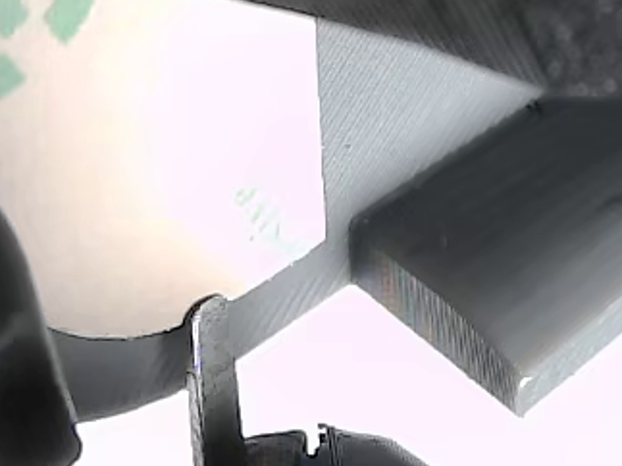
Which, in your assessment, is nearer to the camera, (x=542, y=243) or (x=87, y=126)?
(x=87, y=126)

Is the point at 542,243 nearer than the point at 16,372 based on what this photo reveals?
No

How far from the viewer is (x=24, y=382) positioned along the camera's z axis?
67 millimetres

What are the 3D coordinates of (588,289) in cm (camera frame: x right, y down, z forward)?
(2.4, 0.5, 11.5)

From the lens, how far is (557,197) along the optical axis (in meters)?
0.12

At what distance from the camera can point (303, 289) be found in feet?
0.40

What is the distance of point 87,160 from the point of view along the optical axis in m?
0.09

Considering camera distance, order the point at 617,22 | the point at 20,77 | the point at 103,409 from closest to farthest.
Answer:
the point at 617,22, the point at 20,77, the point at 103,409

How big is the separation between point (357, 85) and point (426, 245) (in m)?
0.02

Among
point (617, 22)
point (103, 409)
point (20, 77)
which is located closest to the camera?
point (617, 22)

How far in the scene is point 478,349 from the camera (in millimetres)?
113

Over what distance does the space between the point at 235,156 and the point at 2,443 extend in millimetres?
39

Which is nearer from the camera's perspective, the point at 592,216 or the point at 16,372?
the point at 16,372

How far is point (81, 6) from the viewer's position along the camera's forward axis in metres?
0.08

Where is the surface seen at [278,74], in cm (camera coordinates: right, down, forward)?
(-0.3, -1.2, 9.9)

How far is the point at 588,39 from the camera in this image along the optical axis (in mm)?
60

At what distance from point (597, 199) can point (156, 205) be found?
4.4 cm

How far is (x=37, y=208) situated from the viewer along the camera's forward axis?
3.52 inches

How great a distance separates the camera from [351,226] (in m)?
0.12

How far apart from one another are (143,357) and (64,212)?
0.02 metres

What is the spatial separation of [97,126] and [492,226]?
0.142 ft

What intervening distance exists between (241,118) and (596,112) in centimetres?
4.4

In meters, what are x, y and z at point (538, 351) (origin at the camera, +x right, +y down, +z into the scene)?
(0.019, 0.010, 0.111)
